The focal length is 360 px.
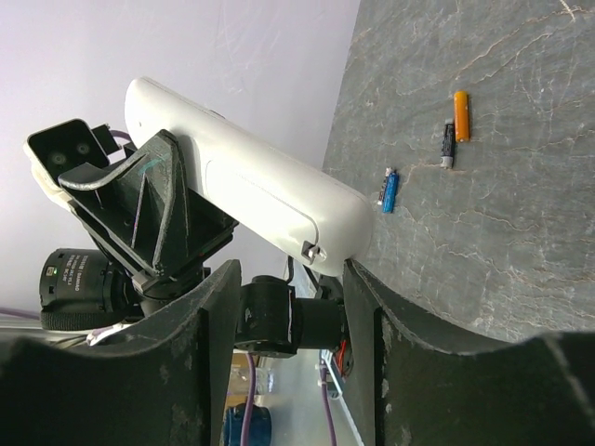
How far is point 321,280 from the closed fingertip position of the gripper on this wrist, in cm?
41.0

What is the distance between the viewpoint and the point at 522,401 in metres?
0.039

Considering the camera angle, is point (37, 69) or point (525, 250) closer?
point (525, 250)

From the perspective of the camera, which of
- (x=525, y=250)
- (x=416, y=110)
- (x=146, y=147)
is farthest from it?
(x=416, y=110)

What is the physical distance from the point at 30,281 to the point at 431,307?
70.9 cm

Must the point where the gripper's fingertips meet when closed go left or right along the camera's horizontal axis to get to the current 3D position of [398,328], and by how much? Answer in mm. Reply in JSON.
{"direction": "right", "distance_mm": 25}

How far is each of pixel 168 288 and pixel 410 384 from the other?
0.233 meters

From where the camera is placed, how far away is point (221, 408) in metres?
0.107

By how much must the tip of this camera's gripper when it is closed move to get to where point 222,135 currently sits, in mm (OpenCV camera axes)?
(-29, -56, 6)

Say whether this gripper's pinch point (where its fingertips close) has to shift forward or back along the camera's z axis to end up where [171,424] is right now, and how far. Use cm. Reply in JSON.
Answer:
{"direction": "back", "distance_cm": 8.2}

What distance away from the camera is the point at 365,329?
102 millimetres

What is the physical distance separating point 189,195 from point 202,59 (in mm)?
479

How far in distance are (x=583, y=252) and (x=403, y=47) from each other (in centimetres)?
30.8

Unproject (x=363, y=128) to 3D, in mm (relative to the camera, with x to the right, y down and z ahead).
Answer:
(92, -128, 490)

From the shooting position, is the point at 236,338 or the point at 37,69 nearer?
the point at 236,338

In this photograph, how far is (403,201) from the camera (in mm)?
379

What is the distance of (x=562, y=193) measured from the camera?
214 mm

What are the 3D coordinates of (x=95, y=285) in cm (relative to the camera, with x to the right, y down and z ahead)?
(-15.4, 4.8, 27.6)

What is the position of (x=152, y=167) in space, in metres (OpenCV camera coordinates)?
(-0.069, -0.027, 0.174)

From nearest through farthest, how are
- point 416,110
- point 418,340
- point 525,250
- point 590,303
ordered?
point 418,340
point 590,303
point 525,250
point 416,110

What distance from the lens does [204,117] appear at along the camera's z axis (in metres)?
0.161

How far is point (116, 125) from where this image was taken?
0.599 m

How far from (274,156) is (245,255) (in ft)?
2.000

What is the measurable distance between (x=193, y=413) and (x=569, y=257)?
221mm

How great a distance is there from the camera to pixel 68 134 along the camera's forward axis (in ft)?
0.850

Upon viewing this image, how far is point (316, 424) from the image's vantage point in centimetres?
51.6

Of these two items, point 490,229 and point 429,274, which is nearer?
point 490,229
